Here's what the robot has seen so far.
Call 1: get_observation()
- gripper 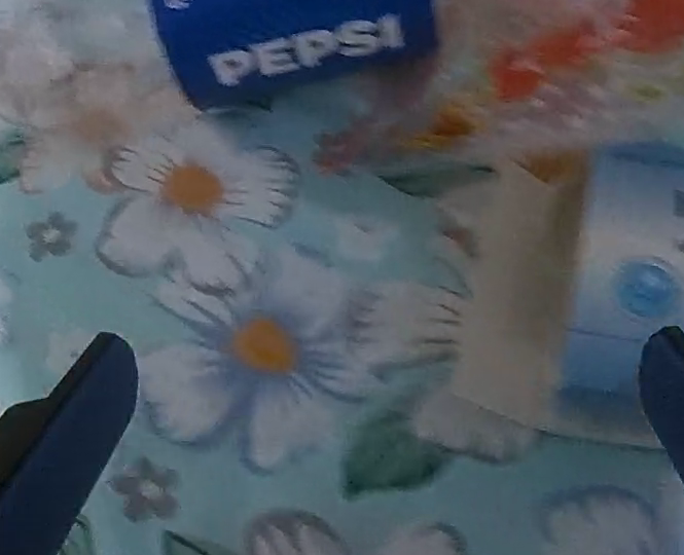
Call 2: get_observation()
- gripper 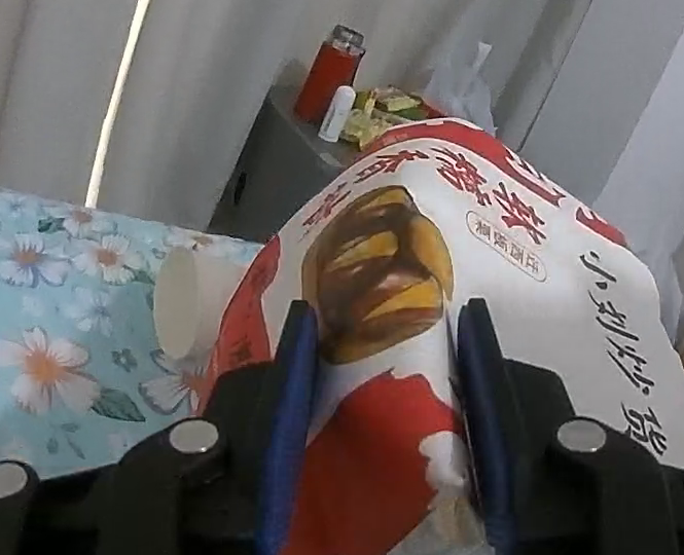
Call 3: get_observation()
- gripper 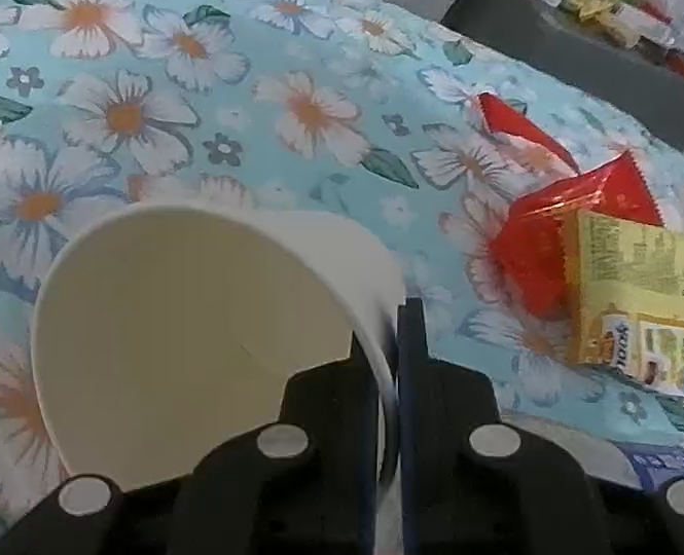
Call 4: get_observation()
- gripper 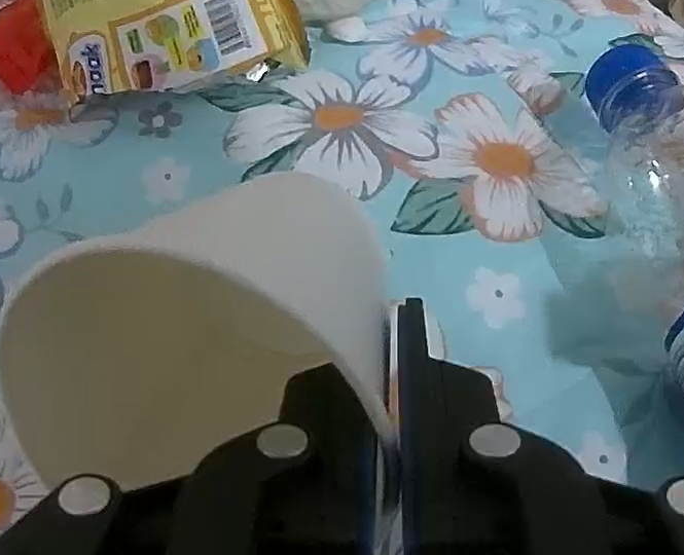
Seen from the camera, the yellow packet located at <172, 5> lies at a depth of 225 mm.
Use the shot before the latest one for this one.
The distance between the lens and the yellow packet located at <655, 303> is 281 mm.
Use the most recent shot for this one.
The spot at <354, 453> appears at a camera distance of 78 mm.
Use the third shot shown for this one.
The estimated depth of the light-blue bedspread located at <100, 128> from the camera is 246 mm.
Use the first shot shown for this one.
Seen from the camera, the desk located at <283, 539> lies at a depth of 150 mm.
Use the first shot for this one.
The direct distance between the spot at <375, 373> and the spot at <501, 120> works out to 75 mm.
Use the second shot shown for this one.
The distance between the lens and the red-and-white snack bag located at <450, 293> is 115 mm.
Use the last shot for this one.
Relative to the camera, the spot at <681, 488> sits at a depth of 67 mm.
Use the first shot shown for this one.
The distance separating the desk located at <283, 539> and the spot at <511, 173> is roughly 124 mm.
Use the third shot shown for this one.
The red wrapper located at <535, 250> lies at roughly 297 mm from the camera.
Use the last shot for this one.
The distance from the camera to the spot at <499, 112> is 228 mm.
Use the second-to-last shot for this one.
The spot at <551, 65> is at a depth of 980 mm.
